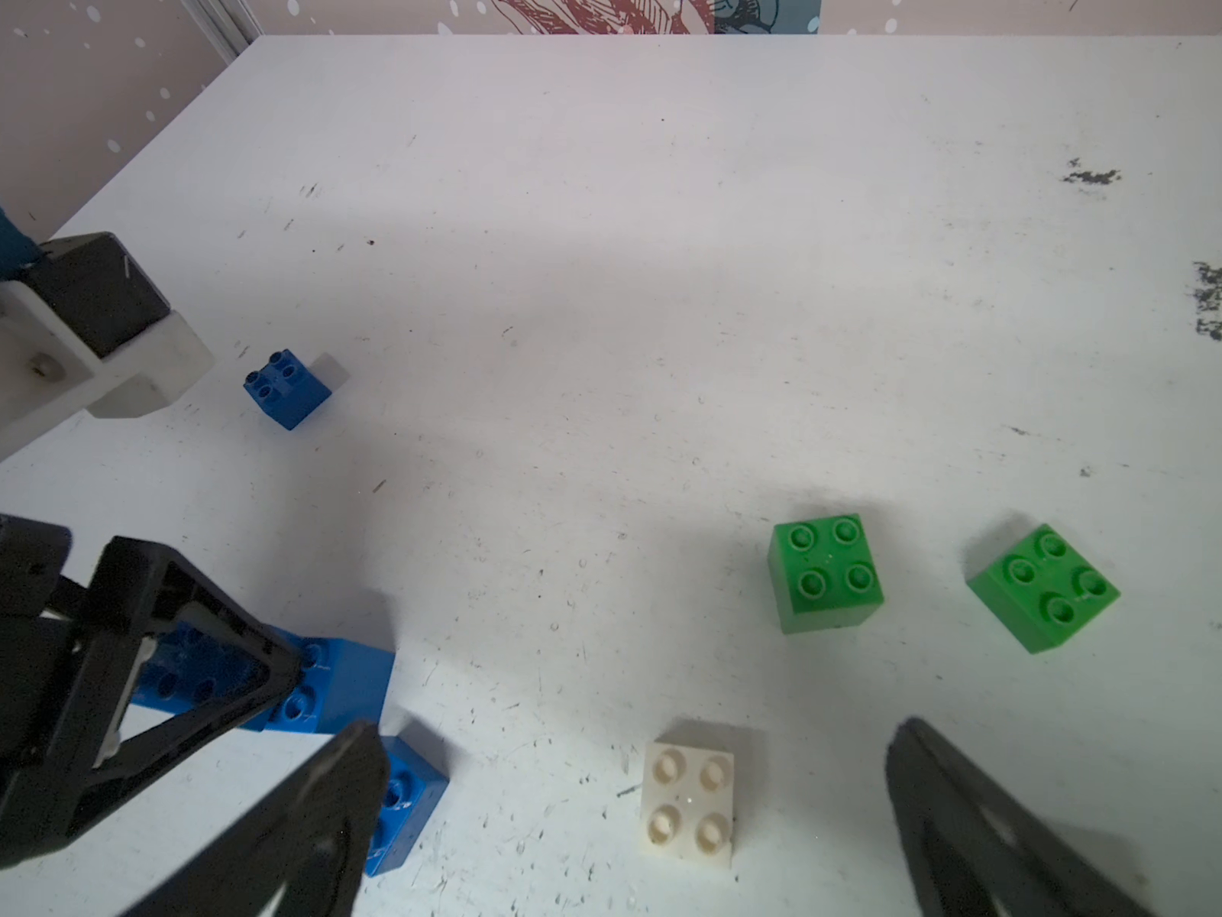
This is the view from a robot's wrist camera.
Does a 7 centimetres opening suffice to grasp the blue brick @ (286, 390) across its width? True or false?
True

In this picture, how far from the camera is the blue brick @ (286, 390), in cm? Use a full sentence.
The blue brick @ (286, 390) is at a depth of 29.5 centimetres.

